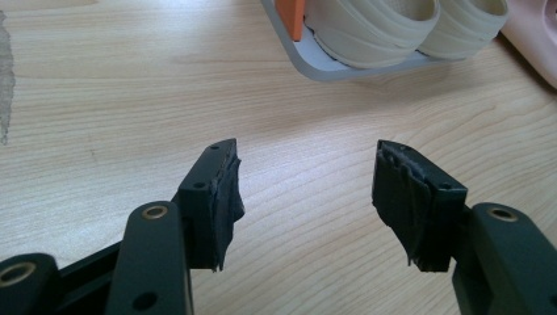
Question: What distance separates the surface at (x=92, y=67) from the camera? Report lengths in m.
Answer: 0.168 meters.

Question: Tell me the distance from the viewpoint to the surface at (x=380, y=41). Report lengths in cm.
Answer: 20.1 centimeters.

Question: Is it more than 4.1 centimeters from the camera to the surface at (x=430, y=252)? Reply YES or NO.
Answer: YES.

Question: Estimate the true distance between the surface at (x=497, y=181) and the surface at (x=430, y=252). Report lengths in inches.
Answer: 9.1 inches.

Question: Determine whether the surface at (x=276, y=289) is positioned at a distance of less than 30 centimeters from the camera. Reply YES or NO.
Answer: YES.

